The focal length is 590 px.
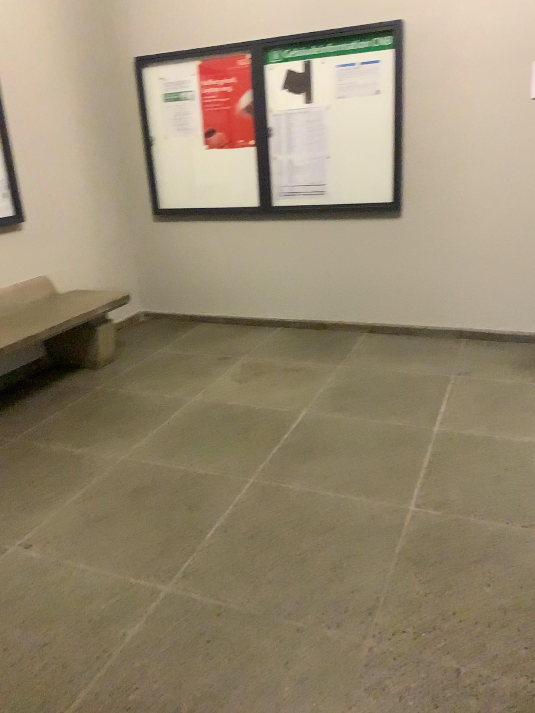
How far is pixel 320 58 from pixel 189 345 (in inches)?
83.5

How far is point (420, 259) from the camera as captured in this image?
4.04 m

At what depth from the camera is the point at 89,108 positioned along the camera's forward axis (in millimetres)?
4336

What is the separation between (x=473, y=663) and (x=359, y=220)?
307 centimetres

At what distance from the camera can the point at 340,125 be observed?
3959 millimetres

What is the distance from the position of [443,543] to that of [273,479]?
2.50 feet

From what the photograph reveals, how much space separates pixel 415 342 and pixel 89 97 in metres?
2.94

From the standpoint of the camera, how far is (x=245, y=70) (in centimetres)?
408

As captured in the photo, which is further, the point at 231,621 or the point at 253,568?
the point at 253,568

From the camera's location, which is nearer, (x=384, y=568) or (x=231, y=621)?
(x=231, y=621)

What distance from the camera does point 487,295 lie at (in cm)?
394

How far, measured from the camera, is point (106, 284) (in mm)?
4680

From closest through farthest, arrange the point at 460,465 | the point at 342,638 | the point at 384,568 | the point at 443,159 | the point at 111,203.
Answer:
the point at 342,638, the point at 384,568, the point at 460,465, the point at 443,159, the point at 111,203

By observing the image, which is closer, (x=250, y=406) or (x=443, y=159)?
(x=250, y=406)

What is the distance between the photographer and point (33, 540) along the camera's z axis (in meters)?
2.24

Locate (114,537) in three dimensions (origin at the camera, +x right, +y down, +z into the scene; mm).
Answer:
(-573, 712, 2232)

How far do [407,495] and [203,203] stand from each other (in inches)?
116

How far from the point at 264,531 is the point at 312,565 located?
0.26m

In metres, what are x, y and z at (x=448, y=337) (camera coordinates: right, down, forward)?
(1.26, -0.08, 4.11)

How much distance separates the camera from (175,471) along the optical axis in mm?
2666

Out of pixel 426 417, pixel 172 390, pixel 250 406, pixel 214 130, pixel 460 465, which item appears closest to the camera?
pixel 460 465

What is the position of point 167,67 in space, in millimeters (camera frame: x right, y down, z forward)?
(-718, -2042, 4293)

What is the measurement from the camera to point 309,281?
441 cm
